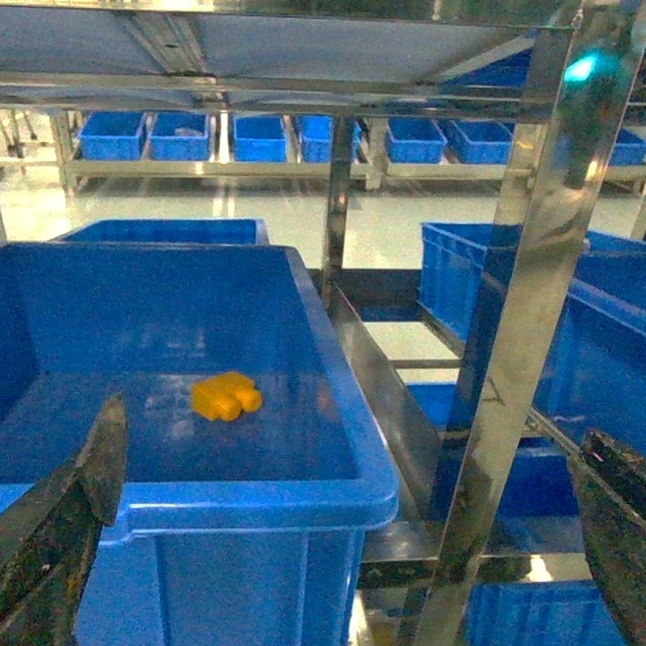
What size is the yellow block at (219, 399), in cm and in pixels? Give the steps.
Actual size ≈ 7.5 cm
Edges: (191, 408), (255, 388)
Size in pixels = √((255 − 191)² + (408 − 388)²) = 67 px
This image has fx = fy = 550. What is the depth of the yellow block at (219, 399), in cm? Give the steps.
Depth = focal length × actual size / size in pixels = 550 × 7.5 / 67 = 61.6 cm
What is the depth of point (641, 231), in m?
1.140
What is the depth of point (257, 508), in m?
0.230
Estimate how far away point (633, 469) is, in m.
0.086
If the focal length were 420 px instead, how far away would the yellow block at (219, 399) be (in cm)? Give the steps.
Depth = focal length × actual size / size in pixels = 420 × 7.5 / 67 = 47.0 cm
